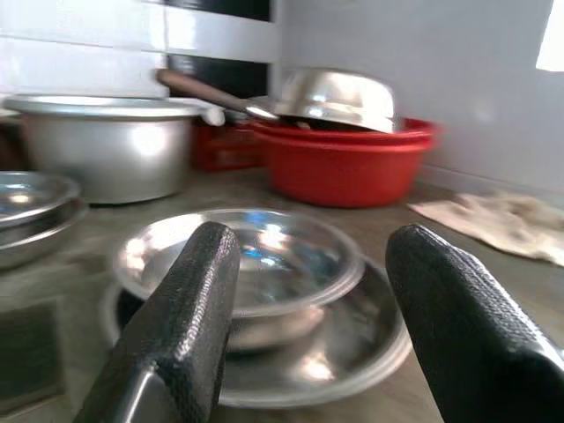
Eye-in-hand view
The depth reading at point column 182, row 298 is 6 cm.
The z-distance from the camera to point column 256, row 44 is 87 cm.
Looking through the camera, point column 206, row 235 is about 9 cm away.
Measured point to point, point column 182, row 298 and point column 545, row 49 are 60 cm apart.
